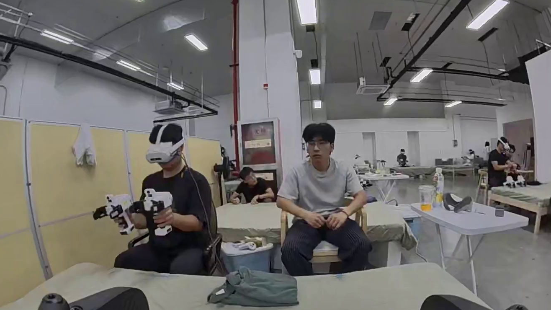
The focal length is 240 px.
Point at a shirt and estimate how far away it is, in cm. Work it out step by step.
Location: (315, 190)
Edges: (289, 170), (345, 194)
Apparent size = √((345 − 289)² + (194 − 170)²) = 61 px
Actual size ≈ 41.5 cm
Depth = focal length × actual size ÷ apparent size = 240 × 41.5 ÷ 61 = 163.3 cm
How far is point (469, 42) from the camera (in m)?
5.980
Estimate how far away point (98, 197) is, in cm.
149.1
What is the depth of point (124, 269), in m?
1.029
